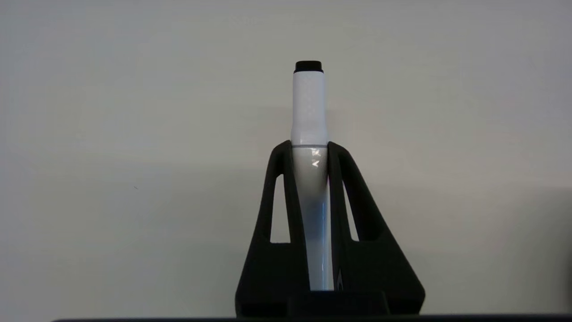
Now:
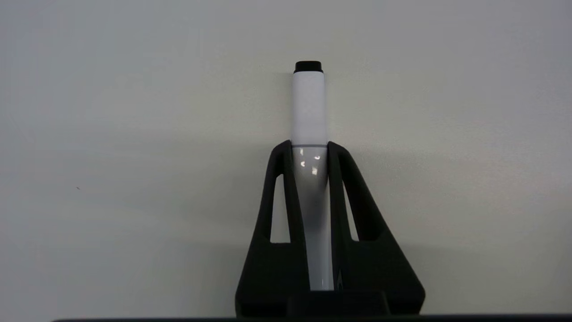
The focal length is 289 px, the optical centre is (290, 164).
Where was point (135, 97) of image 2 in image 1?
[185, 124]
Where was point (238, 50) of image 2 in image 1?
[262, 90]
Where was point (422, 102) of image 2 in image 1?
[396, 126]
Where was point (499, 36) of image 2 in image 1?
[449, 80]
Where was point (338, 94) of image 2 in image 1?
[336, 121]
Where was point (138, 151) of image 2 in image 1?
[187, 164]
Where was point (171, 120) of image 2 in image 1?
[212, 141]
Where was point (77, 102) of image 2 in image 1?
[140, 128]
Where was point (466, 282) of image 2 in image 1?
[432, 257]
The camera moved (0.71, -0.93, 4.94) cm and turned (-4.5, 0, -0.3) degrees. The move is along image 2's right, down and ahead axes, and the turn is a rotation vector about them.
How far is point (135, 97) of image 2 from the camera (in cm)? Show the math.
In image 1: (185, 124)
Lens distortion: small
Without the rotation = (185, 124) rotated by (4.5, 0, 0.3) degrees = (184, 100)
Parallax in x = 184 - 135 = 49 px
Pixels from centre = 184 - 290 = -106 px
Depth = (focal length × move right - pixels from centre × move ahead) / parallax = (289 × 0.71 - (-106) × 4.94) / 49 = (205.19 - (-523.64)) / 49 = 728.83 / 49 = 14.9 cm
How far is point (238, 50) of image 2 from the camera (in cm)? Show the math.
In image 1: (262, 90)
Lens distortion: small
Without the rotation = (262, 90) rotated by (4.5, 0, 0.3) degrees = (262, 65)
Parallax in x = 262 - 238 = 24 px
Pixels from centre = 262 - 290 = -28 px
Depth = (focal length × move right - pixels from centre × move ahead) / parallax = (289 × 0.71 - (-28) × 4.94) / 24 = (205.19 - (-138.32)) / 24 = 343.51 / 24 = 14.3 cm
